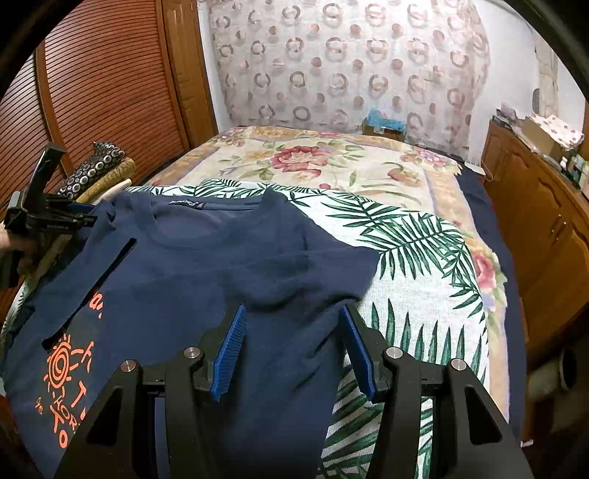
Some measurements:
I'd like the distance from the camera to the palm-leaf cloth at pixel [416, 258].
In this image, the depth of the palm-leaf cloth at pixel [416, 258] is roughly 16.1 cm.
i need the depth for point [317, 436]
In this image, the depth of point [317, 436] is roughly 8.3 cm.
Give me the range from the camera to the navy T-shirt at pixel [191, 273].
The picture puts the navy T-shirt at pixel [191, 273] at a depth of 15.7 cm.
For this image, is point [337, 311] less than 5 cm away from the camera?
No.
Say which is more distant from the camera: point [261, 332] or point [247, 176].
Of point [261, 332] and point [247, 176], the camera is farther from point [247, 176].
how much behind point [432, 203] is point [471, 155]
How much farther point [471, 155] is than point [432, 203] from the camera: 70.3 cm.
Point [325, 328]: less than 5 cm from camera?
No.
